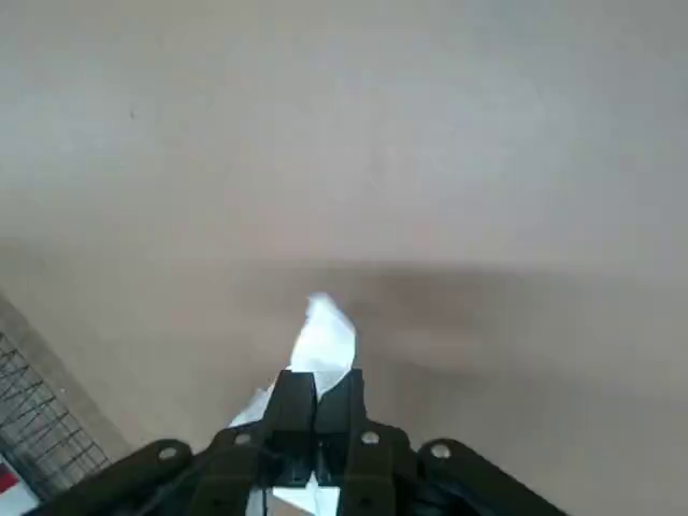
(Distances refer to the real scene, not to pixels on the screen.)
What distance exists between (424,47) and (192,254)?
17.1cm

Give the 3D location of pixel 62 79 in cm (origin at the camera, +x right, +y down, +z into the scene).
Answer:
(-17.1, -11.0, 24.8)

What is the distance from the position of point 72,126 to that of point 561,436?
0.335 meters

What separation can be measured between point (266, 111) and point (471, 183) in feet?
0.385

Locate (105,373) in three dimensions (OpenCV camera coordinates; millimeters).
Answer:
(-158, 73, 271)

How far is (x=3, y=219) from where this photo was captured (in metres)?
0.269

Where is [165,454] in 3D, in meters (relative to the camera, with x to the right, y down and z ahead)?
(-0.042, 0.044, 0.095)

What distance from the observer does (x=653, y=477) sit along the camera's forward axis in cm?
21.7

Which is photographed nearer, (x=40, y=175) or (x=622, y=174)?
(x=622, y=174)

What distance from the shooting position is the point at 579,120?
0.658 feet

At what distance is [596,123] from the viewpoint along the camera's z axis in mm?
200

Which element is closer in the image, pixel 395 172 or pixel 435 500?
pixel 435 500

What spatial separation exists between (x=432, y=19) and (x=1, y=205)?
287 mm

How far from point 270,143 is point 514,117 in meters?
0.128

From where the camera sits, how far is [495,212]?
0.214m

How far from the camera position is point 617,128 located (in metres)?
0.198

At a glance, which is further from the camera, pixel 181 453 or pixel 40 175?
pixel 40 175

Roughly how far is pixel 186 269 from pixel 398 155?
141 mm

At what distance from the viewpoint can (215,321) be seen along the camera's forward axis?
25.1cm

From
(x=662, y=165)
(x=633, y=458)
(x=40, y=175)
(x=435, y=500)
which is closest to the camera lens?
(x=435, y=500)

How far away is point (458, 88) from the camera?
20.9 centimetres

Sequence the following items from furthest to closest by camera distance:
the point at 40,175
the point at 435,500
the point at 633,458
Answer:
1. the point at 40,175
2. the point at 633,458
3. the point at 435,500

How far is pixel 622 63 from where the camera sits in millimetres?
194
